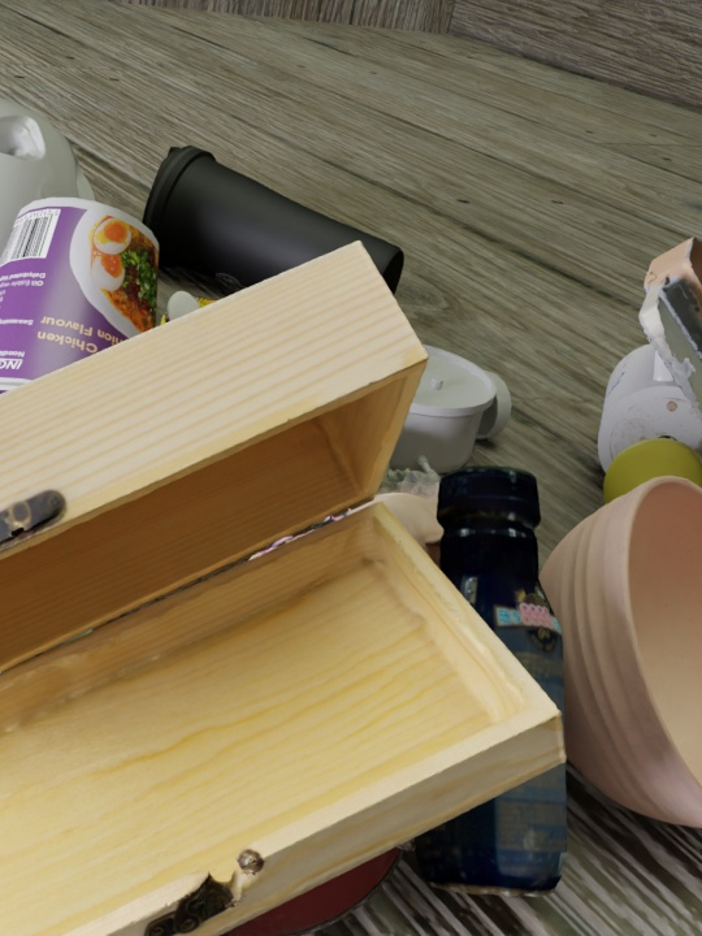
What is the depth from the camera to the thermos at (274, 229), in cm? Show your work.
Opposite edges: (156, 173), (394, 292)
Actual span across the view ≈ 22.7 cm
Span in pixels = √((394 − 156)² + (292 − 173)²) = 266 px
Focal length ≈ 1190 px
Distance = focal length × actual span / span in pixels = 1190 × 22.7 / 266 = 101.6 cm
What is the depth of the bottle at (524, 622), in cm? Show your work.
Opposite edges: (489, 467), (489, 893)
Actual span across the view ≈ 16.5 cm
Span in pixels = 893 − 467 = 426 px
Distance = focal length × actual span / span in pixels = 1190 × 16.5 / 426 = 46.1 cm
